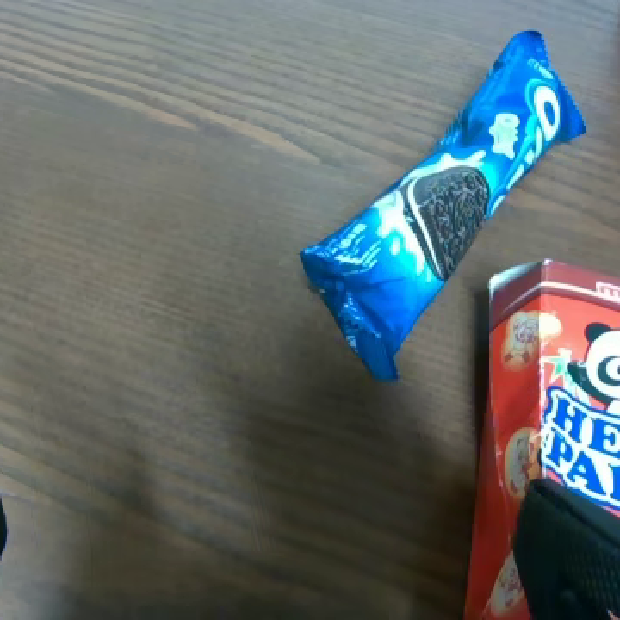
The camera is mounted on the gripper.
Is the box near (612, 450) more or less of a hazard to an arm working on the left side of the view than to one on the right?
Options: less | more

less

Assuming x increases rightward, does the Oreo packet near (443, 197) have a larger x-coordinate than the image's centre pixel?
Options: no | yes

yes

